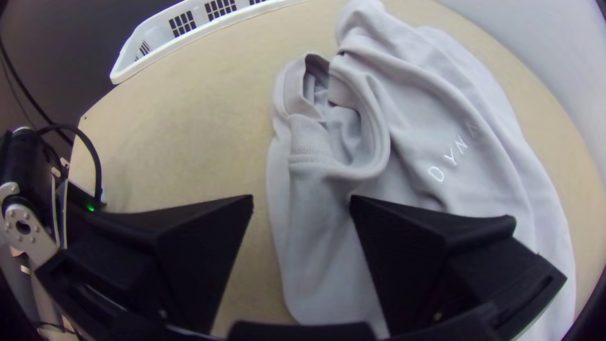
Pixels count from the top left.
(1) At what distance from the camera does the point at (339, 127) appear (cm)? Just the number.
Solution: 12.8
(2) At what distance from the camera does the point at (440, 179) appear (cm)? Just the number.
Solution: 10.0
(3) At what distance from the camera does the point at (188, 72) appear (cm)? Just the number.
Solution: 23.5
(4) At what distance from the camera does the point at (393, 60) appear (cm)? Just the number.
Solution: 11.9
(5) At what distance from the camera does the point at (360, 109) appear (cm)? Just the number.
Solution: 11.9
